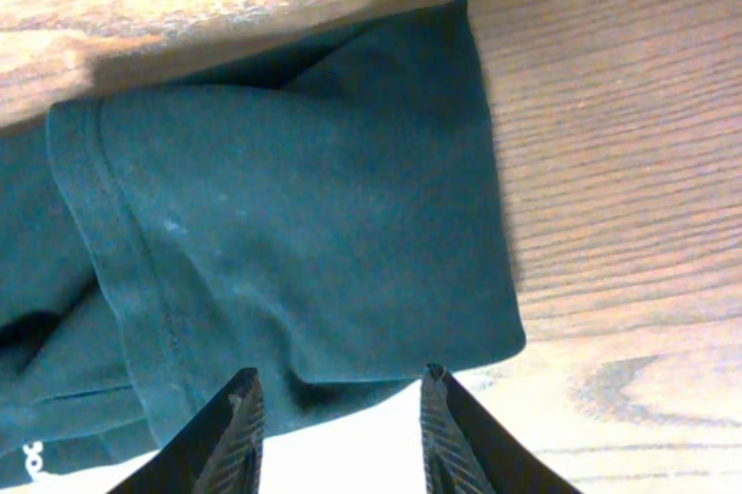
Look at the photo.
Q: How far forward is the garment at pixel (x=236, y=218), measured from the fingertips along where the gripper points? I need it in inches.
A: 3.8in
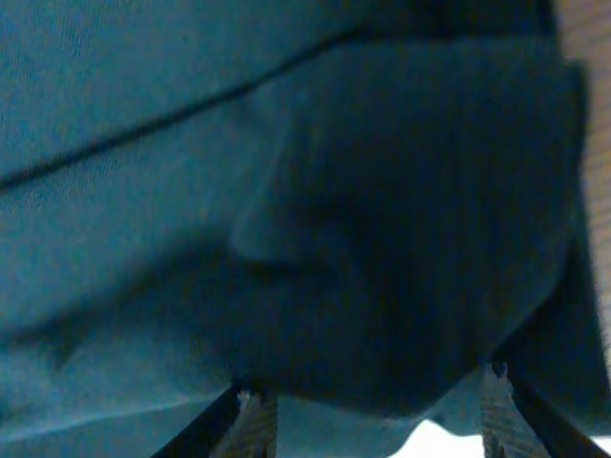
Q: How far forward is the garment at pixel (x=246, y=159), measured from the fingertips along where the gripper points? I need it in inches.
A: 1.8in
